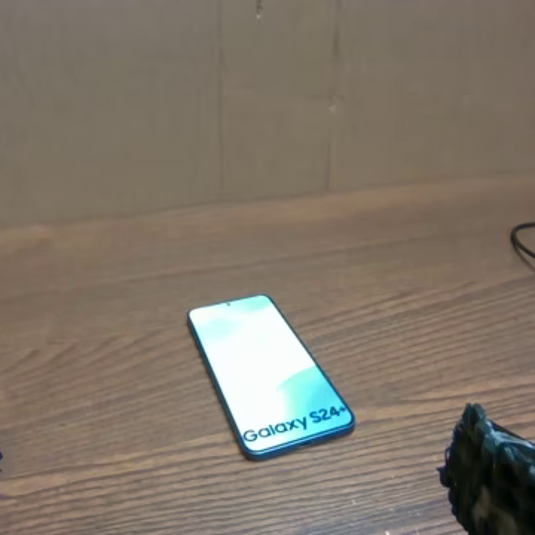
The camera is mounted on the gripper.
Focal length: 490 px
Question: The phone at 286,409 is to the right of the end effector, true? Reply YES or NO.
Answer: YES

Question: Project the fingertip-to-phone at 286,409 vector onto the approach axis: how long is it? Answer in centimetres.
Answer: The phone at 286,409 lies ahead of the gripper tips, along the gripper axis, by 17.1 cm.

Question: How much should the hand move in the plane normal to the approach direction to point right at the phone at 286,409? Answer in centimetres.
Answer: To center the phone at 286,409 on the tool axis, the gripper moves 3.7 cm right and 14.8 cm down.

